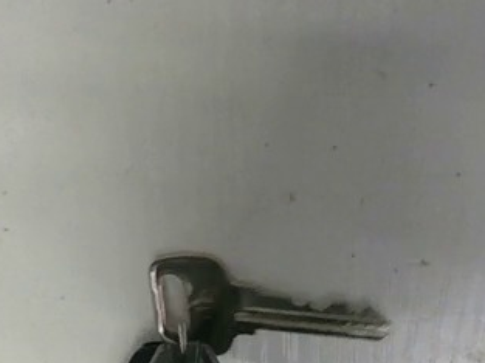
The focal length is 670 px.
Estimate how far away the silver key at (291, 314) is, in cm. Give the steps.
True size: about 5.2 cm
Opposite edges: (153, 296), (388, 327)
Size in pixels = sqrt((388 - 153)^2 + (327 - 296)^2) = 237 px
Distance = focal length * true size / size in pixels = 670 * 5.2 / 237 = 14.7 cm
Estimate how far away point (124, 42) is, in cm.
12.8
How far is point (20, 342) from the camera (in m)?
0.186
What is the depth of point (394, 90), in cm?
11.2
